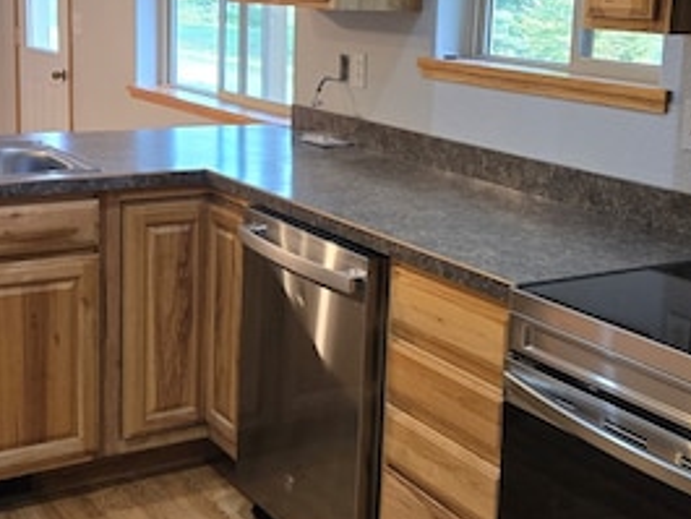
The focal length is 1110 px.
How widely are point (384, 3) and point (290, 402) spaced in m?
1.16

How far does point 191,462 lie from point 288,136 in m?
1.05

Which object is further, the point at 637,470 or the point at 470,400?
the point at 470,400

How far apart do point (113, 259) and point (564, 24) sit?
4.34 feet

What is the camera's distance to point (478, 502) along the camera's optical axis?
208 centimetres

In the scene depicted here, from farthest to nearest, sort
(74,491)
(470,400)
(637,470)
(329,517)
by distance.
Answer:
(74,491), (329,517), (470,400), (637,470)

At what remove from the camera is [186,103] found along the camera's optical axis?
4.60 metres

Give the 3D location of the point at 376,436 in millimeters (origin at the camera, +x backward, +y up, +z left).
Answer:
(-2382, -372, -68)

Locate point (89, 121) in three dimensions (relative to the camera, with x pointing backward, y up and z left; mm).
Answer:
(-5606, 700, 1281)

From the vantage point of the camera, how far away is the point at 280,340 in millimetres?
2632

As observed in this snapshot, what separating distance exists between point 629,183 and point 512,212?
0.90ft

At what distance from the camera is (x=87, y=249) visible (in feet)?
9.48

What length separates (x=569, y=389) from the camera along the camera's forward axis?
1790 mm

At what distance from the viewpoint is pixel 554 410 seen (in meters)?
1.81

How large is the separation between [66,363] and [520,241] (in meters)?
1.32

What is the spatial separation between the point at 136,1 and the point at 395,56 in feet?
6.71

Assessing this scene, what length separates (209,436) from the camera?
3.17m

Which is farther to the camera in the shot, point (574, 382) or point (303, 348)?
point (303, 348)

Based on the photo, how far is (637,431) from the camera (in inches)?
65.1

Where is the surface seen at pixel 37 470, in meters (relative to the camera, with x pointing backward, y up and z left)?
(-2.98, -0.54, 0.80)

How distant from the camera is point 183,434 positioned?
124 inches

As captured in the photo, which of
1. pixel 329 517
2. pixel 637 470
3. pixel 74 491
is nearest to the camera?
pixel 637 470

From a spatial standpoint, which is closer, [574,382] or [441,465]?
[574,382]
